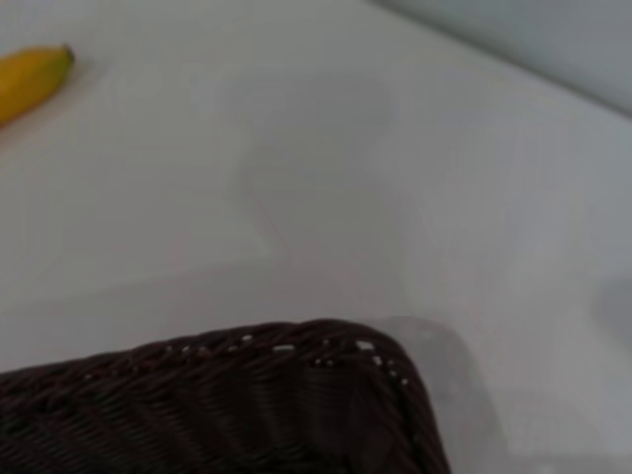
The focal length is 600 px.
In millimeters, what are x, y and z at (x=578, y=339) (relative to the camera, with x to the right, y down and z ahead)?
(142, 56, 337)

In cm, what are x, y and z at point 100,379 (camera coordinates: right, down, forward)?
(-9.9, 6.3, 26.9)

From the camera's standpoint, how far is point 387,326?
344 millimetres

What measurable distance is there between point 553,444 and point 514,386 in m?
0.034

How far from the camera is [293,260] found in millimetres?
366

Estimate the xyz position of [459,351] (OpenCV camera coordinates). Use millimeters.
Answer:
(77, 63, 338)

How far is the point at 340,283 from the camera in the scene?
35.7 cm

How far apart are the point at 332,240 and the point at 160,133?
0.152 meters

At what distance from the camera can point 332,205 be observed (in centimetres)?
38.1

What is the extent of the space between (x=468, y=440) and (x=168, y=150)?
26.7 centimetres

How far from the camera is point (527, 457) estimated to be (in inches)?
12.31

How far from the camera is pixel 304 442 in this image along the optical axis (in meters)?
0.305

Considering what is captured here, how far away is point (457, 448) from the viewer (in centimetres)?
31.9

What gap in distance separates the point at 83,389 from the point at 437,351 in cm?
18.5

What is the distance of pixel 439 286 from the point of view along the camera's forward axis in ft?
1.159

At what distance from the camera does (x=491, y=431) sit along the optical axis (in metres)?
0.320

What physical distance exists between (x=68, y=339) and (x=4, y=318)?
46 millimetres
